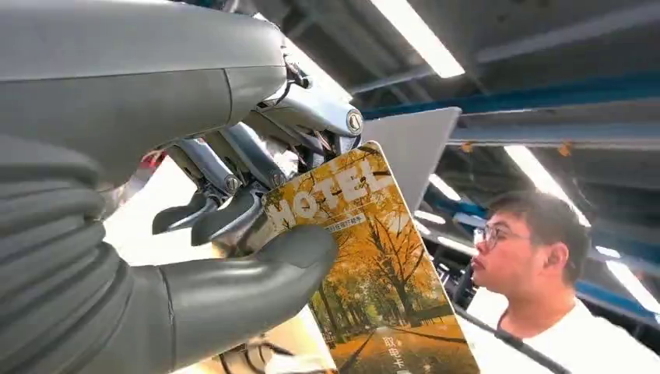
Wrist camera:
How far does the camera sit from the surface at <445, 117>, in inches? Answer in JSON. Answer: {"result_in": 20.3}
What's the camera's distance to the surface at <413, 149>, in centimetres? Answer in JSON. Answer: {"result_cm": 54.8}
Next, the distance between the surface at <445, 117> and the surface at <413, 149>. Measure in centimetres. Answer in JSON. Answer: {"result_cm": 6.9}
